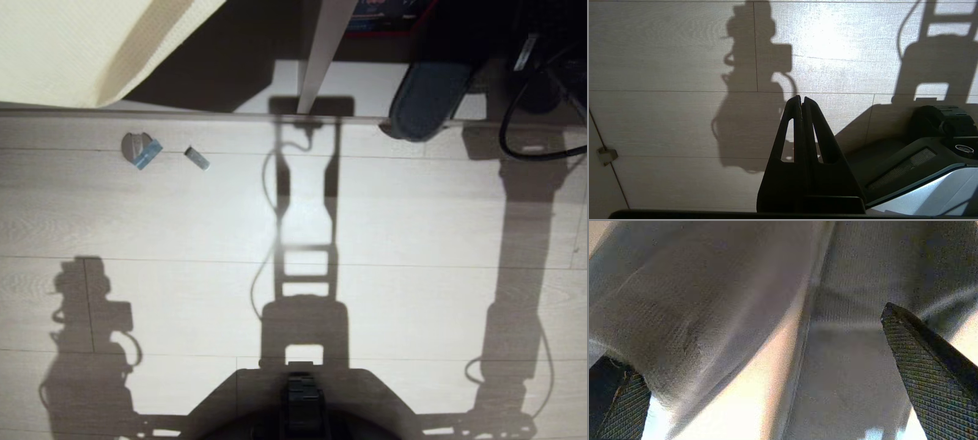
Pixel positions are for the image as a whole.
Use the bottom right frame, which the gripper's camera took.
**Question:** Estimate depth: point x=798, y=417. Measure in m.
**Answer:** 0.200 metres

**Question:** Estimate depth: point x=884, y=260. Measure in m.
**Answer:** 0.202 metres

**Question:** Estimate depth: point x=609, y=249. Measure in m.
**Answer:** 0.153 metres

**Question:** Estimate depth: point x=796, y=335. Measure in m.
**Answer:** 0.193 metres

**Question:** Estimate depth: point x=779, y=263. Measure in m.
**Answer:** 0.170 metres

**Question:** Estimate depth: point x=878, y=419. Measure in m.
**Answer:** 0.213 metres

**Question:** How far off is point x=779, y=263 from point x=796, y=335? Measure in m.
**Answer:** 0.052 metres

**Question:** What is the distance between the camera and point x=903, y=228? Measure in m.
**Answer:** 0.204 metres

